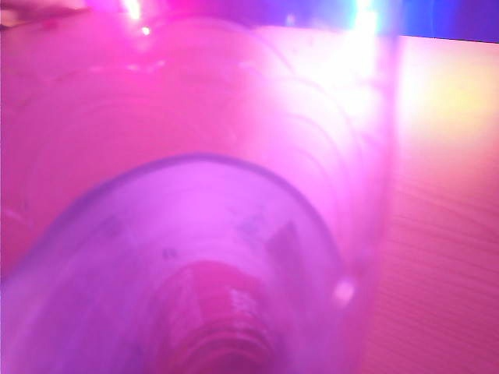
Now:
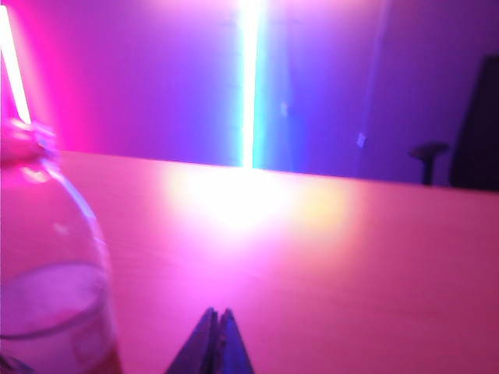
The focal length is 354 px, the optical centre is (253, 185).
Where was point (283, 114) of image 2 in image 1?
out of view
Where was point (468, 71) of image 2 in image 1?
out of view
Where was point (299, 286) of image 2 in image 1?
out of view
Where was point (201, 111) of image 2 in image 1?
out of view
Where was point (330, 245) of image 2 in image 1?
out of view
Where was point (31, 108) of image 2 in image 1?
out of view
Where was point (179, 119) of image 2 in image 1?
out of view
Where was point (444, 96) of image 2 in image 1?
out of view
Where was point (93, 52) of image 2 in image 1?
out of view
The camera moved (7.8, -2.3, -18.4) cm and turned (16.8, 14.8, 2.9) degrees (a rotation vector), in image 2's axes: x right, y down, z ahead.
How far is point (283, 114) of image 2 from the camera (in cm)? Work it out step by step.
Same point in image 1: out of view, so can't triangulate
Estimated depth ~ 189.2 cm
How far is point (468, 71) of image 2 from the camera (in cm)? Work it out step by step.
Same point in image 1: out of view, so can't triangulate
Estimated depth ~ 154.4 cm
